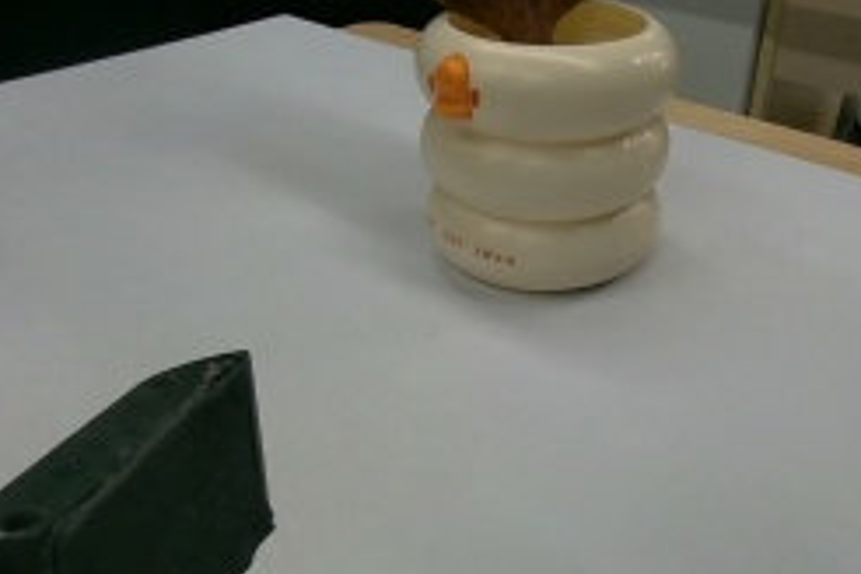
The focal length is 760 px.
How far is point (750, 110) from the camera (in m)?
1.522
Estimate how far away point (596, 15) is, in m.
0.311
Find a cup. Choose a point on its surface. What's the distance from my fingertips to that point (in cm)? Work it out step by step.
Where the fingertips would meet: at (601, 376), depth ≈ 11.2 cm
Cup: at (547, 166), depth ≈ 28.0 cm
Ahead = object depth - fingertip depth = 28.0 - 11.2 = 16.8 cm
Right of the fingertips ≈ -0.6 cm
Down from the fingertips ≈ -6.7 cm
Total distance = √(ahead² + right² + down²) = √(16.8² + (-0.6)² + (-6.7)²) = 18.1 cm
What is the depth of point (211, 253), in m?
0.339
